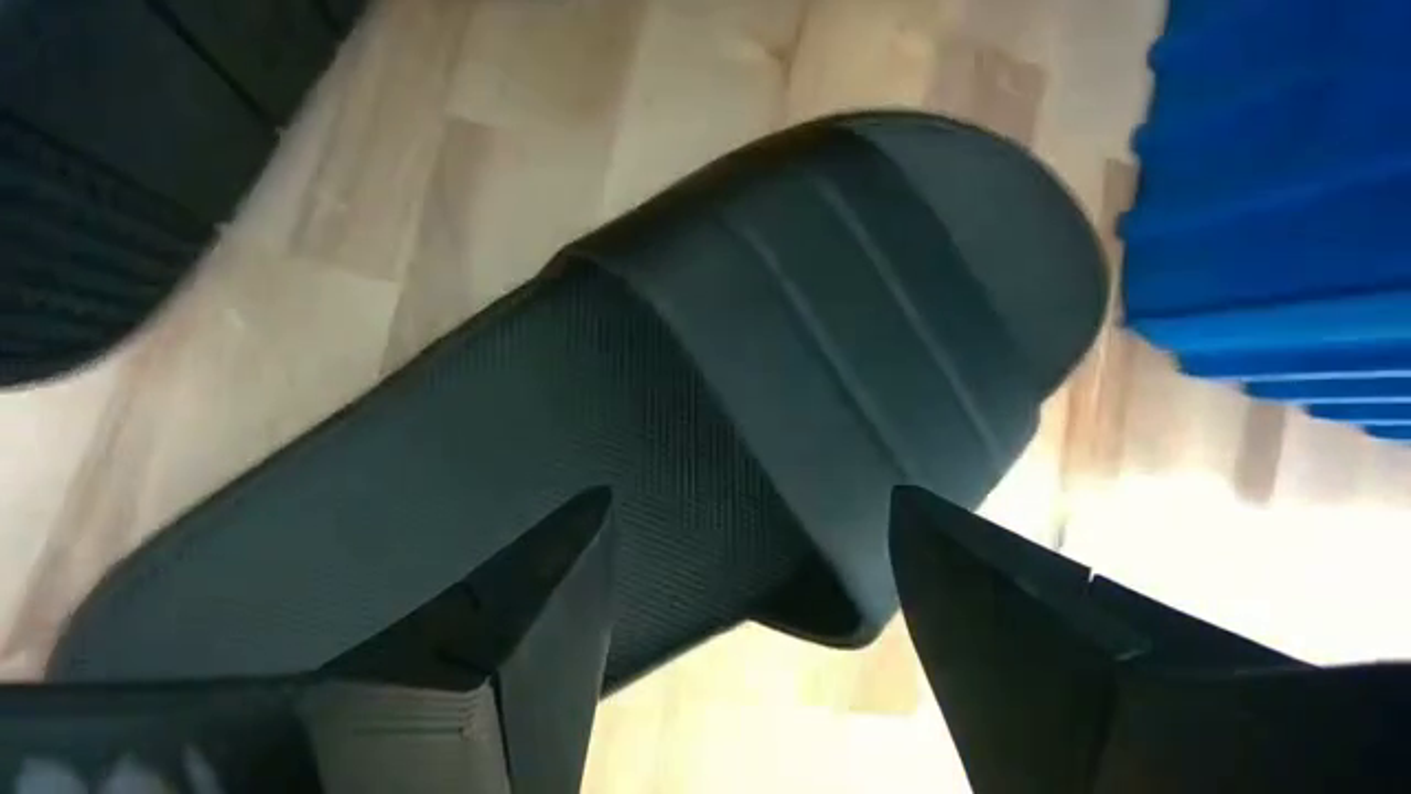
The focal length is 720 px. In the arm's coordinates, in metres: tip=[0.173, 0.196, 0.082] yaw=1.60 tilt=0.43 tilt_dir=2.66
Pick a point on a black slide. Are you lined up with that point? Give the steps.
Black slide: pixel (796, 345)
Where the gripper would land: (690, 472)
Error right in the picture ≈ 0.018 m
Error up in the picture ≈ 0.028 m
Picture right, in the arm's axes = (cos(yaw), sin(yaw)) = (cos(1.60), sin(1.60)) = (-0.029, 1.000)
Picture up, in the arm's axes = (-sin(yaw), cos(yaw)) = (-1.000, -0.029)
Move = error right × picture right + error up × picture up = 0.018 × (-0.029, 1.000) + 0.028 × (-1.000, -0.029) = (-0.029, 0.017) m
Target = tip + move = (0.173, 0.196) + (-0.029, 0.017) = (0.144, 0.213) m
Distance to move = √((-0.029)² + 0.017²) = 0.034 m
Lined up (within 0.02 m)? 0.034 ≥ 0.02, so no
